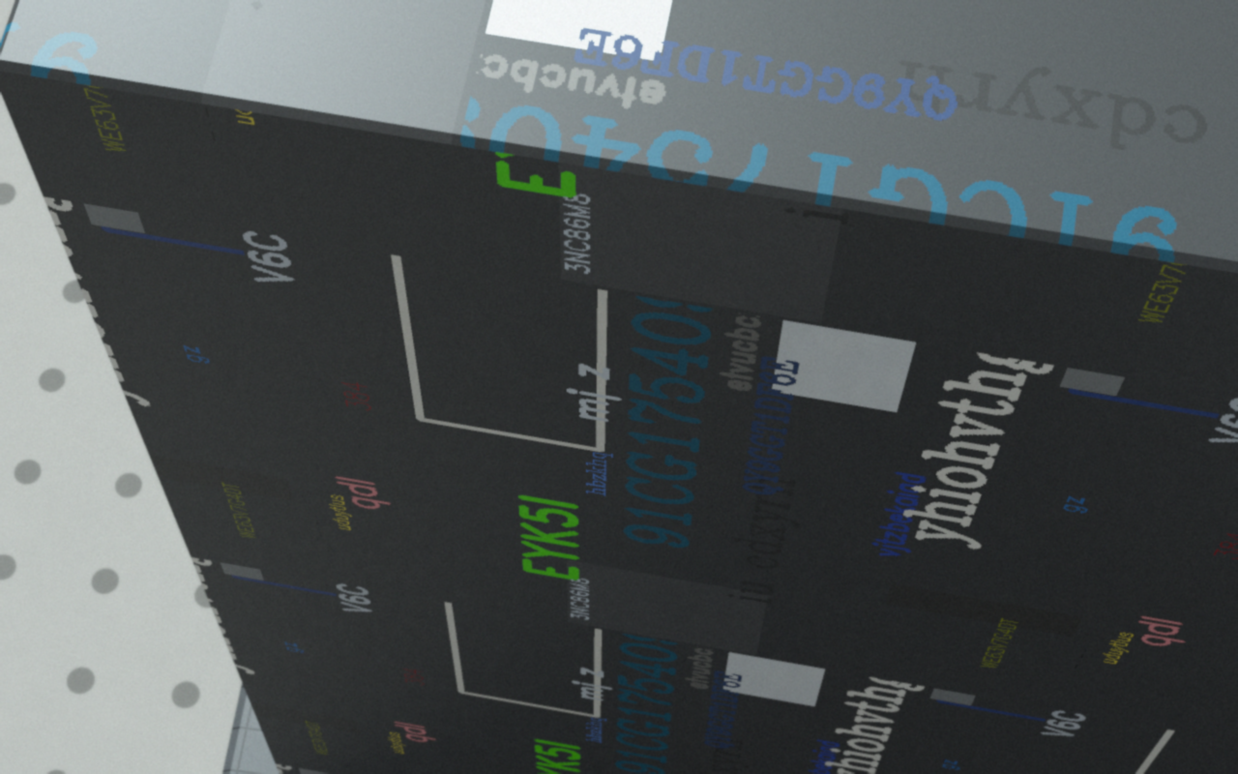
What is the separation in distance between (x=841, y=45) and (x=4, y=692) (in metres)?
1.15

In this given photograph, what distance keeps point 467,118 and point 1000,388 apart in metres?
0.07

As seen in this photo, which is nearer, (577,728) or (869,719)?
(869,719)

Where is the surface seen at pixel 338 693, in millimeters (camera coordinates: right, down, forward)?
(-47, 51, 398)

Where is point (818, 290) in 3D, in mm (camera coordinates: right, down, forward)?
(20, -10, 243)

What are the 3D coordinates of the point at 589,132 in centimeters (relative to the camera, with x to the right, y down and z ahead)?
(-0.3, -2.4, 23.0)

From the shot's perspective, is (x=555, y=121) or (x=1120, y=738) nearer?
(x=555, y=121)

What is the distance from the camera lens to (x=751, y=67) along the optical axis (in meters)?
0.23

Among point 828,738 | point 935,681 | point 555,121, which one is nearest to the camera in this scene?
point 555,121

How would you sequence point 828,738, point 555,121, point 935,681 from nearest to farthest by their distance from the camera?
point 555,121
point 935,681
point 828,738

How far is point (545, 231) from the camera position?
0.24 metres

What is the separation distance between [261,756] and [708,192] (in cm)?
29.3

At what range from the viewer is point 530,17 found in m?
0.23

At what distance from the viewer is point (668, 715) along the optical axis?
1.236 ft

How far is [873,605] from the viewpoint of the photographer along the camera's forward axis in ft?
1.04

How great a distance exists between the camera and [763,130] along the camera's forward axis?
230mm

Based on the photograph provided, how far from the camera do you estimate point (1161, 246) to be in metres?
0.23

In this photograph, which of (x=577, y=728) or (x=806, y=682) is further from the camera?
(x=577, y=728)

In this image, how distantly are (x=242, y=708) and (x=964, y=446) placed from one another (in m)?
0.27

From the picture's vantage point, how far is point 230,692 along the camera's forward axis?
1311 mm

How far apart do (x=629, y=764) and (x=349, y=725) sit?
0.05 metres

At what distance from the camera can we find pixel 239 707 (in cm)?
50.0
